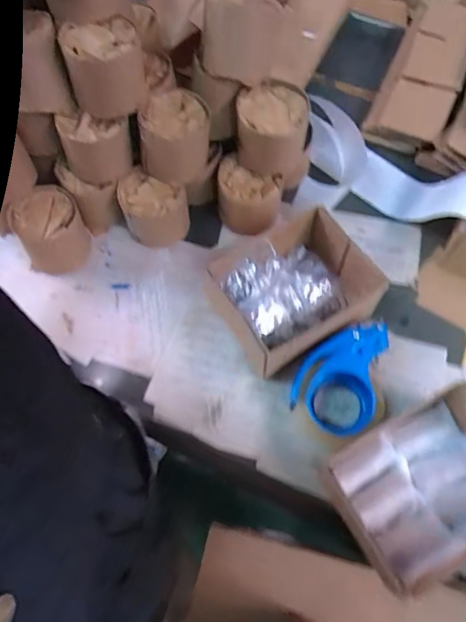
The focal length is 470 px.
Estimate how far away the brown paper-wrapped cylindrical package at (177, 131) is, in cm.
65.7
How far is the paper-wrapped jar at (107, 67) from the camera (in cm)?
59.5
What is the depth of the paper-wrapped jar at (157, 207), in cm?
69.5
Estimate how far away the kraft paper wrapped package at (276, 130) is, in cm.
65.4
